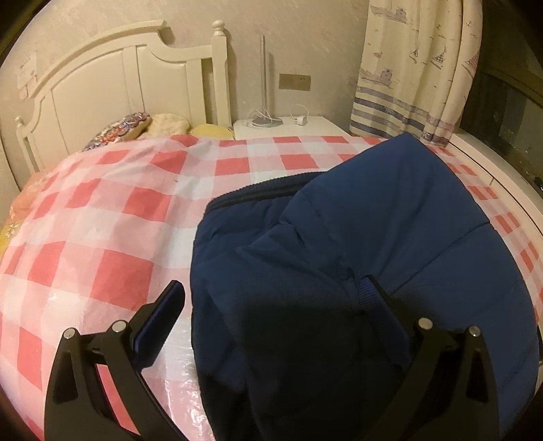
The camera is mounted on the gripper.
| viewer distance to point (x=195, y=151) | 348mm. |
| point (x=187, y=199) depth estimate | 268mm. |
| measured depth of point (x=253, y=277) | 103mm. |
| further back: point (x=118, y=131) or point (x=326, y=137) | Point (x=118, y=131). |
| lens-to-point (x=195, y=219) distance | 243mm. |
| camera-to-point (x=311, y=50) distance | 799mm. |
